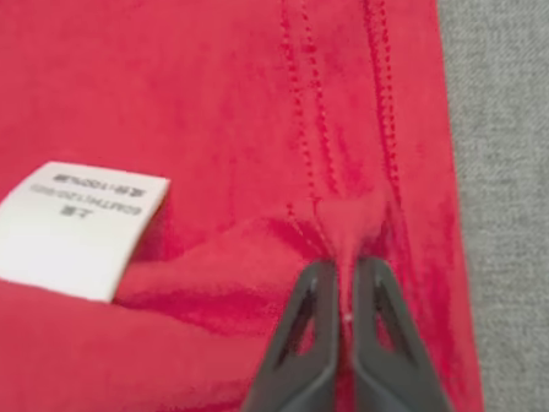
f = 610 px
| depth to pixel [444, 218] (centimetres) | 11.4 |
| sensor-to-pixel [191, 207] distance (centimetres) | 12.2 |
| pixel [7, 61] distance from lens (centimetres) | 14.1 |
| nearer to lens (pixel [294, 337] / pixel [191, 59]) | pixel [294, 337] |
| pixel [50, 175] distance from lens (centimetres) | 12.3 |
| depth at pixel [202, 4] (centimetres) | 13.8 |
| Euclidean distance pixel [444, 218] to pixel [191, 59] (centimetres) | 6.3 |
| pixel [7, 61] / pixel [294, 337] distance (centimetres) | 9.6 |
